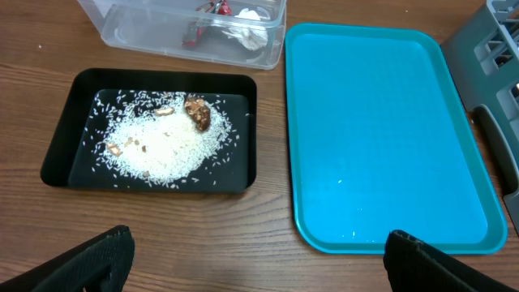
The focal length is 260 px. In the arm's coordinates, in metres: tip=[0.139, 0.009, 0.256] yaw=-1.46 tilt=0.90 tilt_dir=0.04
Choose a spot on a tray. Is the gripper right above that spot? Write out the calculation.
Tray: at (390, 174)
Going straight down, the gripper lands at: (239, 261)
Offset right in the picture ≈ 0.224 m
Offset up in the picture ≈ 0.125 m
Picture right, in the arm's axes = (cos(yaw), sin(yaw)) = (cos(-1.46), sin(-1.46)) = (0.111, -0.994)
Picture up, in the arm's axes = (-sin(yaw), cos(yaw)) = (0.994, 0.111)
Move = offset right × picture right + offset up × picture up = 0.224 × (0.111, -0.994) + 0.125 × (0.994, 0.111) = (0.149, -0.209) m
Target = tip + move = (0.139, 0.009) + (0.149, -0.209) = (0.288, -0.200) m
Length of the move = √(0.149² + (-0.209)²) = 0.257 m
Lined up (within 0.02 m)? 0.257 ≥ 0.02, so no
